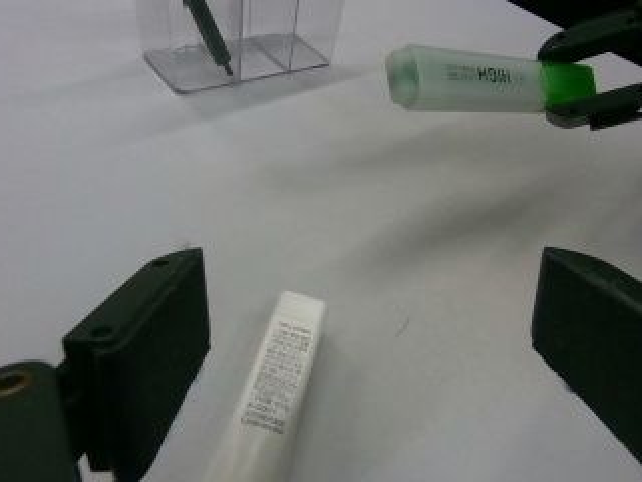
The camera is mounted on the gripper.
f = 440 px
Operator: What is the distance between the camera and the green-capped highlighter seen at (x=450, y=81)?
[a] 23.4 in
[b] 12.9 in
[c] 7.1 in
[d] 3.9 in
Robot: [c] 7.1 in
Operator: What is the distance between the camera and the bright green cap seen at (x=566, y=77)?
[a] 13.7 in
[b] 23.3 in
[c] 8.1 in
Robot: [c] 8.1 in
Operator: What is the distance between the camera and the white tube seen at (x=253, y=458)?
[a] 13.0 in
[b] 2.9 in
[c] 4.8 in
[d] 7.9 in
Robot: [c] 4.8 in
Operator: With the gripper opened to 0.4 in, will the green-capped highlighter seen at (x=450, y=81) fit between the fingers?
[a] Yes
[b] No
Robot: [b] No
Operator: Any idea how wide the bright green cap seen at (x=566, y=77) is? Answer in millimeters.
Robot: 17 mm
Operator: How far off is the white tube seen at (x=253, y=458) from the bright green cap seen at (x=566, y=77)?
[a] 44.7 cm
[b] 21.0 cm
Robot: [b] 21.0 cm
